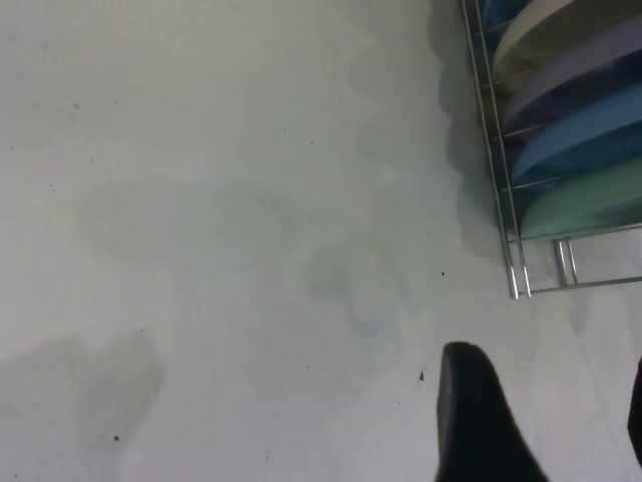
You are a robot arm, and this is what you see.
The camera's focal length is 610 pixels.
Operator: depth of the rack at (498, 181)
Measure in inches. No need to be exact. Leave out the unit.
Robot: 17
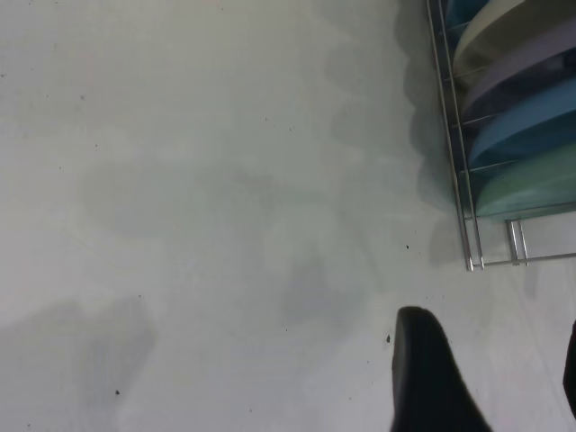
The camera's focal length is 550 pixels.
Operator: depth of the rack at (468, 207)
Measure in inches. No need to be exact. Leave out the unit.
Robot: 18
